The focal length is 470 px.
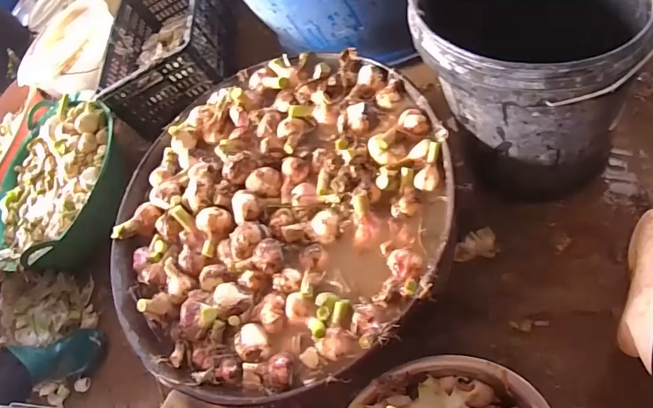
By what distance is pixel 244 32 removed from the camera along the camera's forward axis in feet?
4.222

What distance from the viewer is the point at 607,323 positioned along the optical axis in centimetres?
61.8

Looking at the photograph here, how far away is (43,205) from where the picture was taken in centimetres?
116.0

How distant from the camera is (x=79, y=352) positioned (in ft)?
3.197

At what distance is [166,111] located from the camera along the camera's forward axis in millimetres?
1153

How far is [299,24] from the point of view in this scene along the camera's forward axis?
2.910ft

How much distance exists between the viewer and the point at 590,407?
22.68 inches

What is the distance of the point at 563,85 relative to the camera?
43.4 cm

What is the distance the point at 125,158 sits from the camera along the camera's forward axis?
1224 mm

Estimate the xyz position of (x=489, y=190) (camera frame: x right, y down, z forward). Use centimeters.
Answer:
(28.9, -2.4, 79.4)
